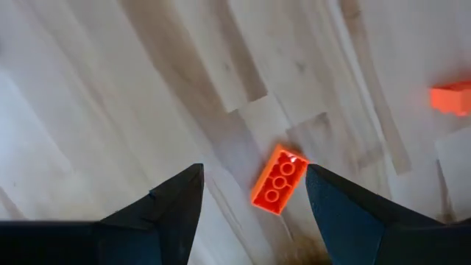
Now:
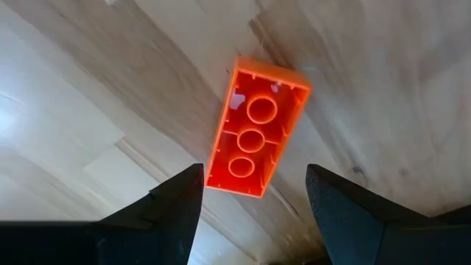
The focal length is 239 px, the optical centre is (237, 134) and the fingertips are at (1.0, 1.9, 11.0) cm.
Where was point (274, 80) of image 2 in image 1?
[293, 156]
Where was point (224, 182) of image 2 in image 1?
[262, 203]
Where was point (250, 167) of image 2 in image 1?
[276, 196]
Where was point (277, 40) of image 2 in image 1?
[296, 139]
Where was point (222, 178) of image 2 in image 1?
[261, 200]
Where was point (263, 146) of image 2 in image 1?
[284, 186]
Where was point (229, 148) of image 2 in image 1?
[267, 185]
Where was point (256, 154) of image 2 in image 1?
[280, 190]
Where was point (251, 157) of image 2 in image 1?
[278, 191]
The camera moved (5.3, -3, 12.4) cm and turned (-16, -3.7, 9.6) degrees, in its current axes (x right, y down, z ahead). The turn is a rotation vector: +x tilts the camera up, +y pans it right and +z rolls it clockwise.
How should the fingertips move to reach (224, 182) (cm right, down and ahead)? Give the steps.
Same point in image 1: (262, 203)
Lens distortion: small
Corrected for the turn = (262, 203) rotated by (16, 3.7, -9.6) degrees = (282, 129)
Disparity in x = 282 - 224 = 58 px
Pixels from centre = 282 - 237 = 45 px
Depth = (focal length × move right - pixels from centre × move ahead) / disparity = (239 × 5.3 - 45 × 12.4) / 58 = (1266.7 - 558) / 58 = 708.7 / 58 = 12.2 cm
Right of the camera = (x - centre x) × depth / focal length = (224 - 237) × 12.2 / 239 = -0.7 cm
Down from the camera = (y - centre y) × depth / focal length = (182 - 134) × 12.2 / 239 = 2.5 cm
Offset = (right, down, depth) - fingertips = (-0.7, 2.5, 12.2) - (1.0, 1.9, 11.0) = (-1.7, 0.6, 1.2) cm
Is that point where the fingertips would close? maybe
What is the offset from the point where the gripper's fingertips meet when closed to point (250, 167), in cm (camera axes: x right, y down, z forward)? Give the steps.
Same point in image 1: (276, 196)
Lens distortion: small
Corrected for the turn = (276, 196) rotated by (16, 3.7, -9.6) degrees = (295, 120)
Disparity in y = 120 - 167 = -47 px
Pixels from centre = 120 - 134 = -14 px
Depth = (focal length × move down - pixels from centre × move ahead) / disparity = (239 × (-3) - (-14) × 12.4) / (-47) = (-717 - (-173.6)) / (-47) = -543.4 / (-47) = 11.6 cm
Right of the camera = (x - centre x) × depth / focal length = (250 - 237) × 11.6 / 239 = 0.6 cm
Down from the camera = (y - centre y) × depth / focal length = (167 - 134) × 11.6 / 239 = 1.6 cm
Offset = (right, down, depth) - fingertips = (0.6, 1.6, 11.6) - (1.0, 1.9, 11.0) = (-0.4, -0.3, 0.6) cm
Is that point where the fingertips would close? maybe
